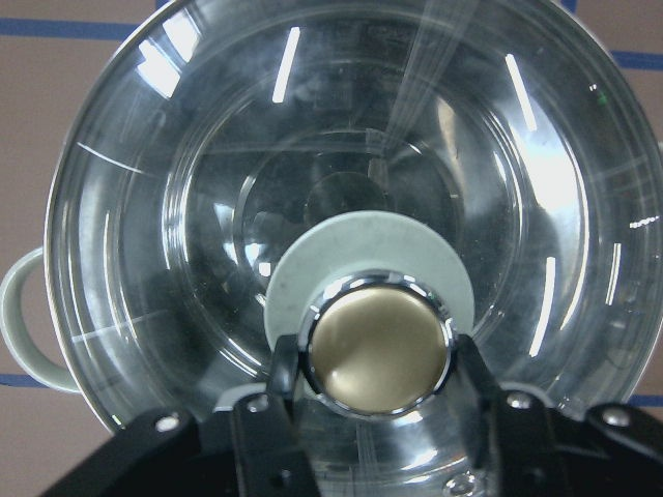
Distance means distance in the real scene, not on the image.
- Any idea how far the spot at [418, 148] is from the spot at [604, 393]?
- About 5.6 inches.
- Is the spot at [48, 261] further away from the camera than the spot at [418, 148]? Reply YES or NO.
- NO.
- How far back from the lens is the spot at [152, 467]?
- About 3.7 inches.
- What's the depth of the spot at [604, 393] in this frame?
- About 8.1 inches.
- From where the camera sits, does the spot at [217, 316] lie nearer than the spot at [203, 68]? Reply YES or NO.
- NO.
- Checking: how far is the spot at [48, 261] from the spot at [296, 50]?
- About 5.4 inches.
